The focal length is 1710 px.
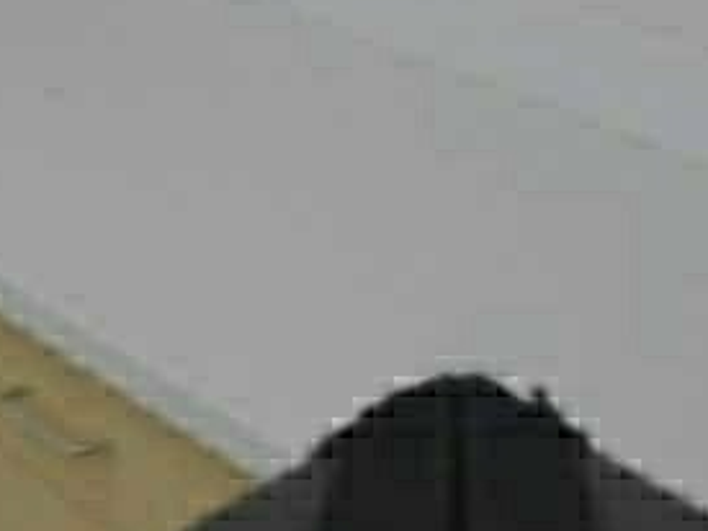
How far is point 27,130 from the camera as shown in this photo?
1385 millimetres

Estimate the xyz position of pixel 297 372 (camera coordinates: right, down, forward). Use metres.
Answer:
(-0.034, 0.065, 1.038)

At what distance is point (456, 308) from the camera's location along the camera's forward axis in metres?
1.11

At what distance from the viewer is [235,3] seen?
64.78 inches

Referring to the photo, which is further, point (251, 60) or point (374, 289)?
point (251, 60)

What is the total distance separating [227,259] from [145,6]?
52.8 centimetres

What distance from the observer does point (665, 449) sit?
3.169 feet

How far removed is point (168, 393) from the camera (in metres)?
1.05

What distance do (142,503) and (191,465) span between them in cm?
8.1

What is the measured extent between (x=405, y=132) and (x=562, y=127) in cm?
12.9

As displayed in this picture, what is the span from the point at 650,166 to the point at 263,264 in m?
0.34

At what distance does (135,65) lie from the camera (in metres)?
1.50

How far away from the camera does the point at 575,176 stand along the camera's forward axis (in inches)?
51.43

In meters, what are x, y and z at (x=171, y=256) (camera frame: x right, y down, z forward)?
(-0.125, -0.006, 1.183)

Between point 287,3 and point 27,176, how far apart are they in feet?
1.41

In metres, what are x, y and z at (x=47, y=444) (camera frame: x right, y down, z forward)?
(-0.215, 0.127, 1.215)

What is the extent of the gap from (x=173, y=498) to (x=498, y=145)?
0.41 metres

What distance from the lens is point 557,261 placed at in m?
1.18

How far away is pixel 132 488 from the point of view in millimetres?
1173
